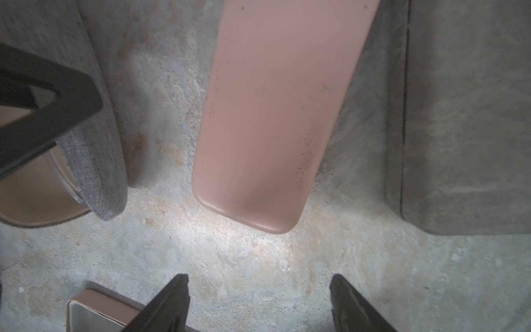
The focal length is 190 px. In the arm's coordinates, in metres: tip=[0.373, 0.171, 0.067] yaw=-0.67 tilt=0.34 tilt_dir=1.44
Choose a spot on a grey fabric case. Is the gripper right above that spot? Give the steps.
Grey fabric case: at (95, 160)
Where the gripper would land: (271, 232)
Gap right in the image ≈ -0.093 m
Gap up in the image ≈ 0.055 m
Image right, in the arm's axes = (cos(yaw), sin(yaw)) = (cos(-0.67), sin(-0.67)) = (0.784, -0.621)
Image up, in the arm's axes = (-sin(yaw), cos(yaw)) = (0.621, 0.784)
Move = gap right × image right + gap up × image up = -0.093 × (0.784, -0.621) + 0.055 × (0.621, 0.784) = (-0.039, 0.101) m
Target = tip + move = (0.373, 0.171) + (-0.039, 0.101) = (0.334, 0.272) m
Distance to move = √((-0.039)² + 0.101²) = 0.108 m
Lined up (within 0.02 m)? 0.108 ≥ 0.02, so no
